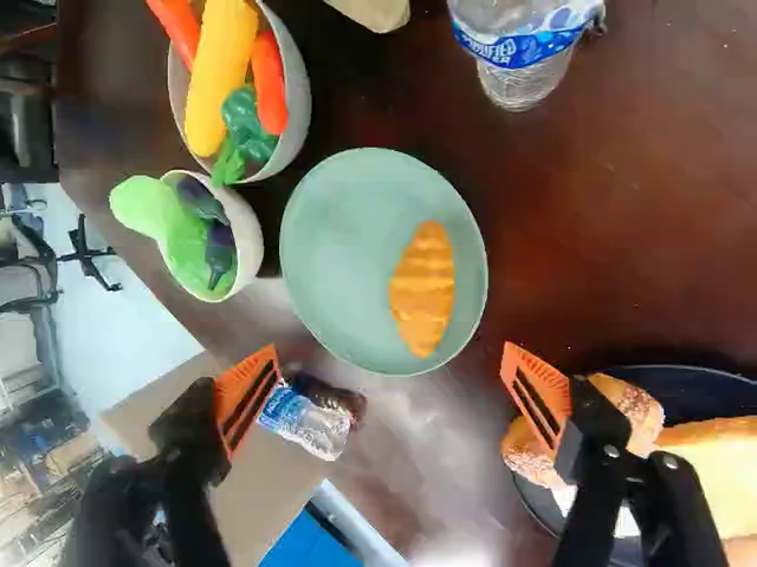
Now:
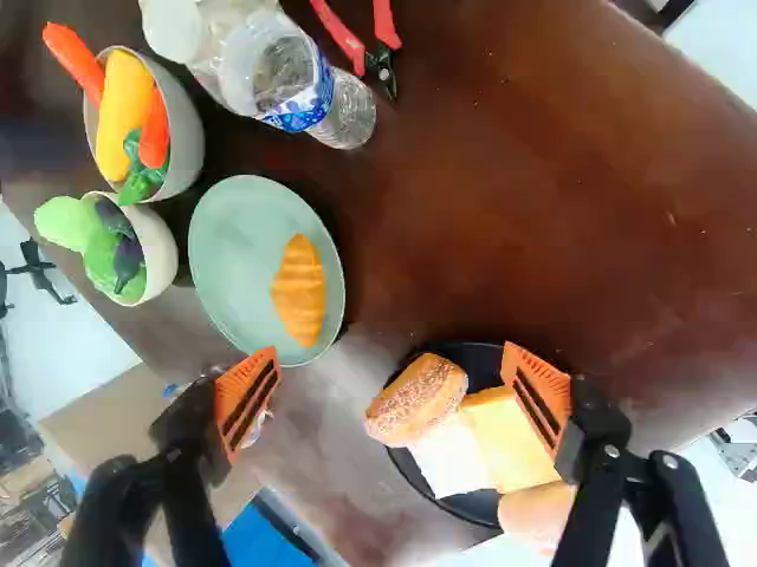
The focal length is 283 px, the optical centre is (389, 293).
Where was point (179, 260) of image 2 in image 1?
[264, 251]
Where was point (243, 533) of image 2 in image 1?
hidden
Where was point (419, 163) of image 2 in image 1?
[625, 125]
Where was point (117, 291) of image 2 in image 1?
[211, 286]
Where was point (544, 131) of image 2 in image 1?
out of view
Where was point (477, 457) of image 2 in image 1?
hidden
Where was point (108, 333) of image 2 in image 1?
[153, 320]
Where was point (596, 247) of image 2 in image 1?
out of view
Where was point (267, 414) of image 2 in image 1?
[353, 423]
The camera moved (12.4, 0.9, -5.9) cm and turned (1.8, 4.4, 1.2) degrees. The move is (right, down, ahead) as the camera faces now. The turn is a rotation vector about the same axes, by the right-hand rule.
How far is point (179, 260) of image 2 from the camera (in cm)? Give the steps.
Match in image 1: (264, 251)
Lens distortion: small
With the camera's turn undone = (264, 251) rotated by (-1.8, -4.4, -1.2) degrees = (237, 262)
Parallax in x = 237 - 179 = 58 px
Pixels from centre = 237 - 389 = -152 px
Depth = (focal length · move right - pixels from centre · move ahead) / parallax = (283 · 12.4 - (-152) · (-5.9)) / 58 = (3509.2 - 896.8) / 58 = 2612.4 / 58 = 45.0 cm
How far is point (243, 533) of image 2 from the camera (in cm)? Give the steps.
Match in image 1: hidden, so can't triangulate
Depth by eye ≈ 169.7 cm
